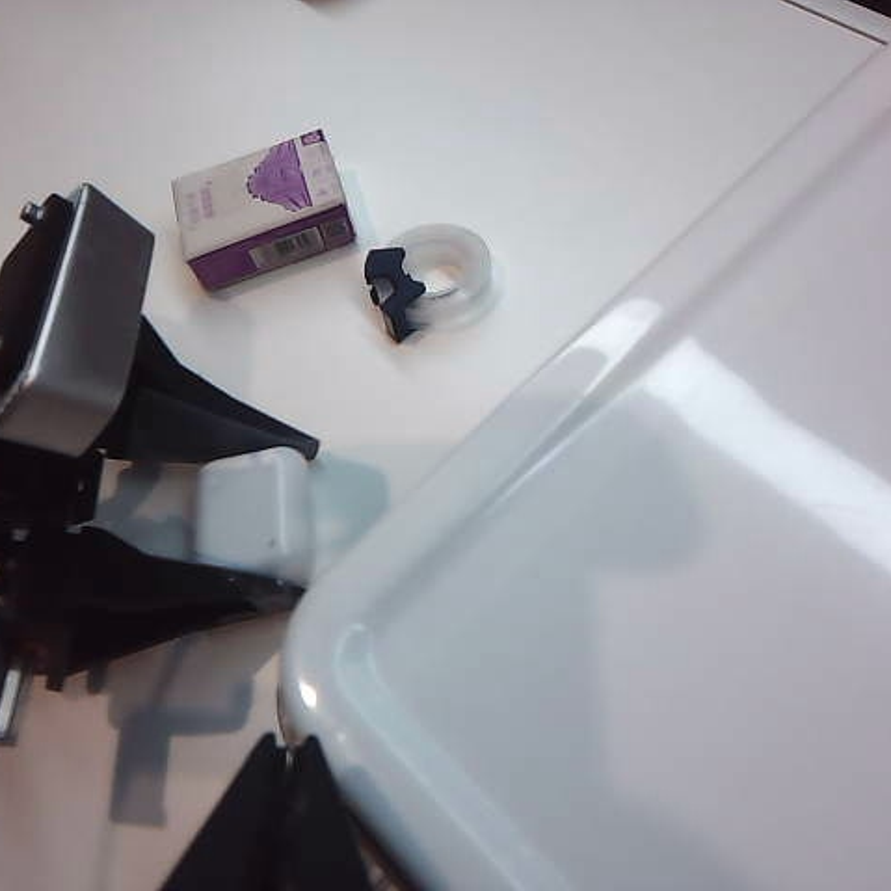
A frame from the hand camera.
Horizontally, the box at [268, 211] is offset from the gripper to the left.
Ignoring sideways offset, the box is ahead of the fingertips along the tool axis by 29.6 cm.
